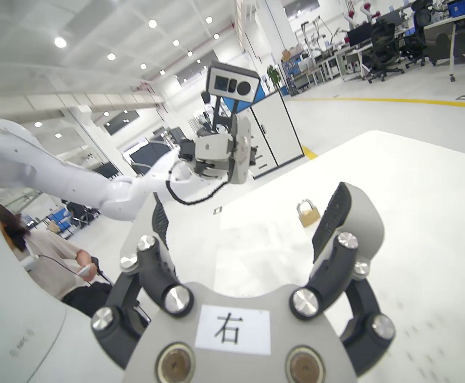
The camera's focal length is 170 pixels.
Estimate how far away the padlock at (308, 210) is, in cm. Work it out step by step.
Real size ≈ 4.1 cm
Edges: (299, 216), (315, 207)
Size in the image = √((315 - 299)² + (216 - 207)²) = 18 px
Distance = focal length · real size / size in the image = 170 · 4.1 / 18 = 38.7 cm
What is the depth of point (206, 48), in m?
5.726
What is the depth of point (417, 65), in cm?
307.6
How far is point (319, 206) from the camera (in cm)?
41.2
